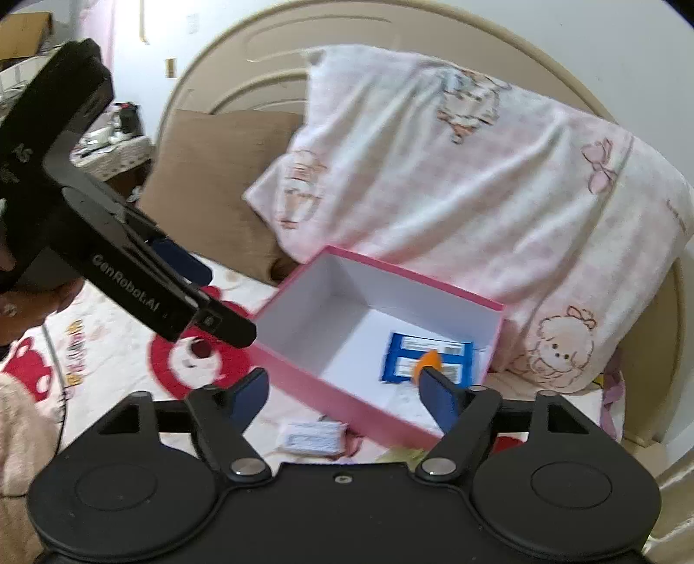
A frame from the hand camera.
Which one is farther, camera-wise: point (454, 345) or point (269, 64)?
[A] point (269, 64)
[B] point (454, 345)
-> A
Could you estimate how far point (437, 208) is from the camera?
[A] 27.0cm
[B] 41.2cm
-> B
Okay, point (485, 355) versus point (171, 102): which one's closer to the camera?
[A] point (171, 102)
[B] point (485, 355)
-> B
depth of point (242, 258)
[A] 60.6cm
[B] 32.8cm
-> A
Has point (499, 320) got more than 60cm of space between it and the camera?
[A] Yes
[B] No
-> B
